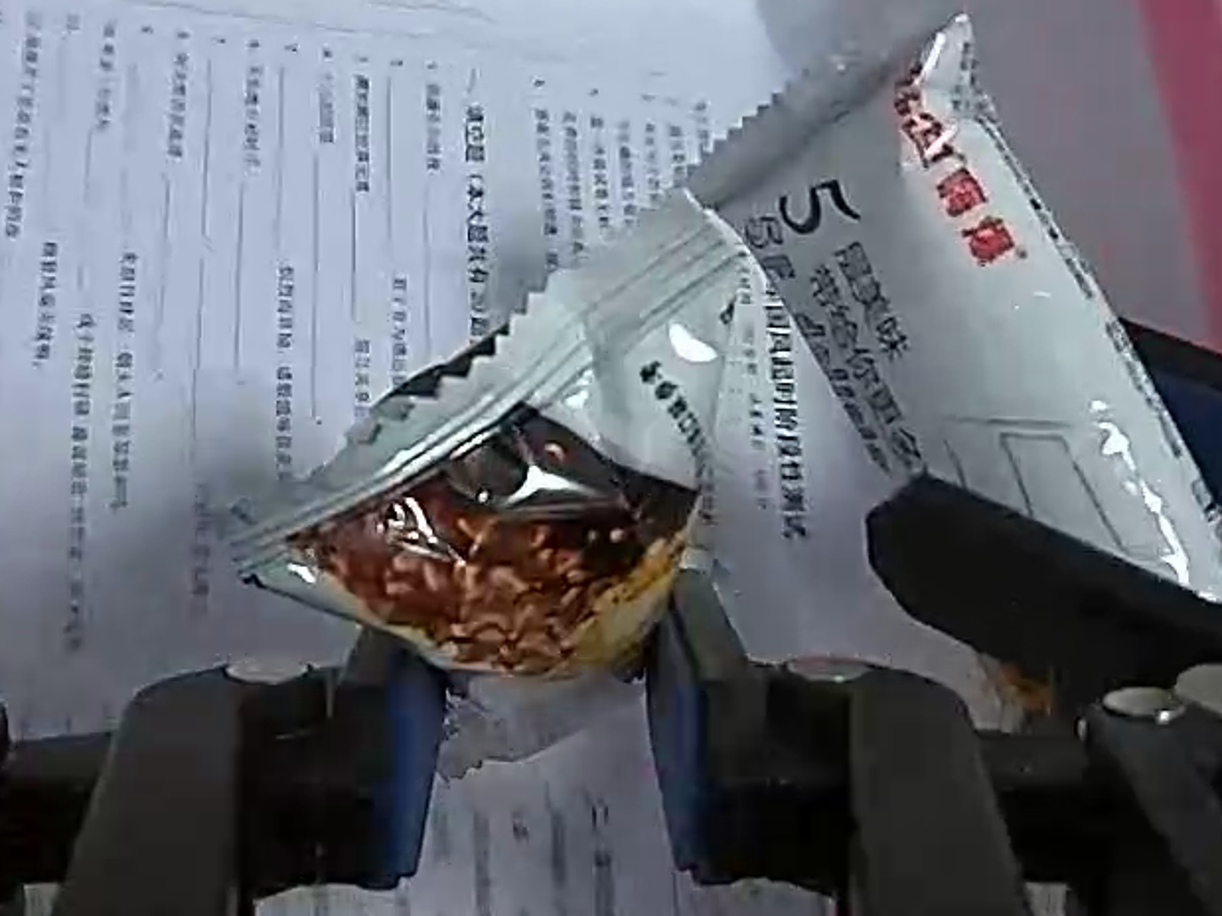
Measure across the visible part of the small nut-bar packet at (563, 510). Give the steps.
Physical span ≈ 2.9 cm
Opposite edges: (456, 360), (649, 630)
Span in the image = √((649 - 456)² + (630 - 360)²) = 332 px
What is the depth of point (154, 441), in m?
0.227
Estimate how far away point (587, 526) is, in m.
0.120
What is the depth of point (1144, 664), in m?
0.128
